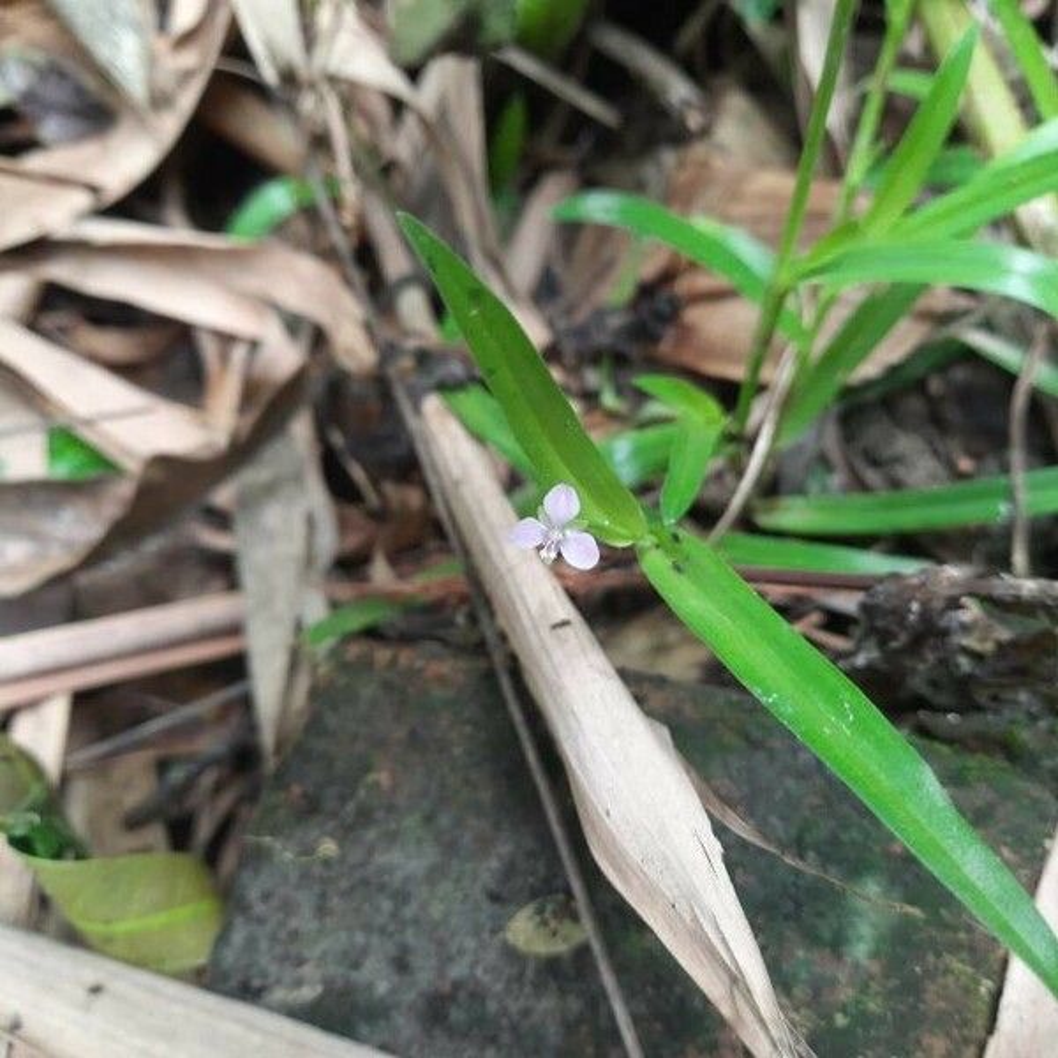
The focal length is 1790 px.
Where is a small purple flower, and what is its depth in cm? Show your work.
Location: (558, 531)
Opposite edges: (540, 508), (591, 566)
Apparent size = √((591 - 540)² + (566 - 508)²) = 77 px
Real size ≈ 1.0 cm
Distance = focal length × real size / apparent size = 1790 × 1.0 / 77 = 23.2 cm
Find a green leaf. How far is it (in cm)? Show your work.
Location: (528, 394)
Opposite edges: (404, 214), (630, 542)
Apparent size = √((630 - 404)² + (542 - 214)²) = 398 px
Real size ≈ 5.3 cm
Distance = focal length × real size / apparent size = 1790 × 5.3 / 398 = 23.8 cm
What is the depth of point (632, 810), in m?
0.235
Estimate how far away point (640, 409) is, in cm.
33.5
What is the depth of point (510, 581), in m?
0.270
